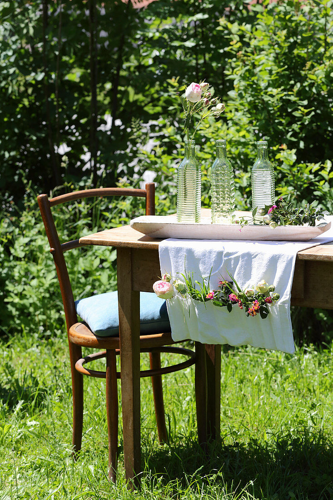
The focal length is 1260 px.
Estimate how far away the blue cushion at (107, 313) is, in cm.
381.2
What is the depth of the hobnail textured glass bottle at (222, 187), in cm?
365.5
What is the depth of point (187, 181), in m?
3.659
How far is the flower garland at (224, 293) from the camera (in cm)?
343.1
